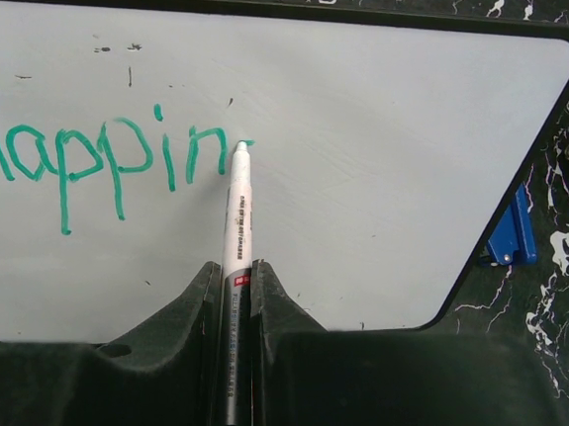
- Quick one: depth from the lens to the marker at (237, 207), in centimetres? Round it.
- 16 centimetres.
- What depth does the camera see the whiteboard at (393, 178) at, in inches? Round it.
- 9 inches.
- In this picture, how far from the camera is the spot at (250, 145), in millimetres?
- 195 millimetres.
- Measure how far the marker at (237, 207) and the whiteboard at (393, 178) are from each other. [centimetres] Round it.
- 9 centimetres.
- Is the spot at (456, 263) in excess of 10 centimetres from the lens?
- Yes.
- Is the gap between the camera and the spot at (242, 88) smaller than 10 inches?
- Yes.
